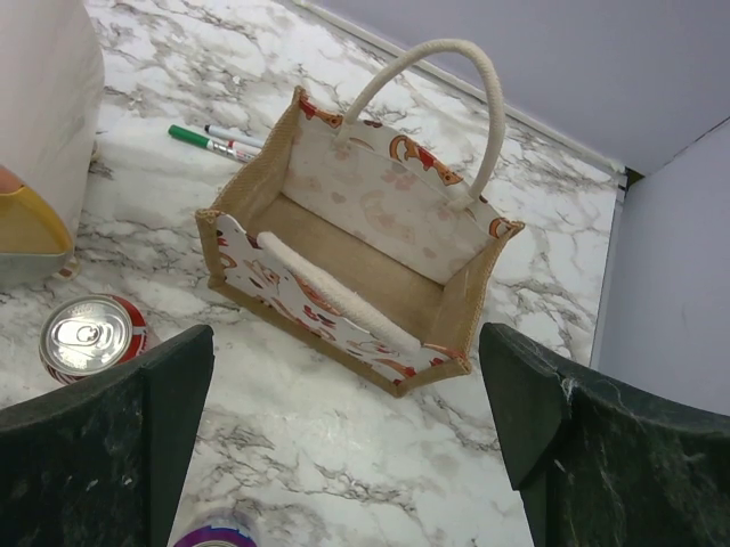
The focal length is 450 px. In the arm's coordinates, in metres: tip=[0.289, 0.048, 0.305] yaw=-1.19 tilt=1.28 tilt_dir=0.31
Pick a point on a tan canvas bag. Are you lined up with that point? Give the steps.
Tan canvas bag: pixel (346, 236)
Going straight down, the gripper lands at: (278, 415)
Offset right in the image ≈ 0.060 m
Offset up in the image ≈ 0.186 m
Image right, in the arm's axes = (cos(yaw), sin(yaw)) = (cos(-1.19), sin(-1.19)) = (0.372, -0.928)
Image up, in the arm's axes = (-sin(yaw), cos(yaw)) = (0.928, 0.372)
Move = offset right * image right + offset up * image up = 0.060 * (0.372, -0.928) + 0.186 * (0.928, 0.372) = (0.195, 0.014) m
New position = tip + move = (0.289, 0.048) + (0.195, 0.014) = (0.484, 0.062) m
Distance to move = sqrt(0.195^2 + 0.014^2) = 0.196 m
Lined up (within 0.02 m)? 0.196 >= 0.02, so no
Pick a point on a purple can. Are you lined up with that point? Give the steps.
Purple can: pixel (229, 524)
Going straight down, the gripper lands at: (278, 415)
Offset right in the image ≈ -0.034 m
Offset up in the image ≈ -0.079 m
Image right, in the arm's axes = (cos(yaw), sin(yaw)) = (cos(-1.19), sin(-1.19)) = (0.372, -0.928)
Image up, in the arm's axes = (-sin(yaw), cos(yaw)) = (0.928, 0.372)
Move = offset right * image right + offset up * image up = -0.034 * (0.372, -0.928) + (-0.079) * (0.928, 0.372) = (-0.086, 0.002) m
New position = tip + move = (0.289, 0.048) + (-0.086, 0.002) = (0.203, 0.050) m
Distance to move = sqrt((-0.086)^2 + 0.002^2) = 0.086 m
Lined up (within 0.02 m)? 0.086 >= 0.02, so no
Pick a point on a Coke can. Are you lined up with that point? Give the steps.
Coke can: pixel (92, 333)
Going straight down, the gripper lands at: (278, 415)
Offset right in the image ≈ -0.130 m
Offset up in the image ≈ 0.038 m
Image right, in the arm's axes = (cos(yaw), sin(yaw)) = (cos(-1.19), sin(-1.19)) = (0.372, -0.928)
Image up, in the arm's axes = (-sin(yaw), cos(yaw)) = (0.928, 0.372)
Move = offset right * image right + offset up * image up = -0.130 * (0.372, -0.928) + 0.038 * (0.928, 0.372) = (-0.013, 0.135) m
New position = tip + move = (0.289, 0.048) + (-0.013, 0.135) = (0.276, 0.183) m
Distance to move = sqrt((-0.013)^2 + 0.135^2) = 0.136 m
Lined up (within 0.02 m)? 0.136 >= 0.02, so no
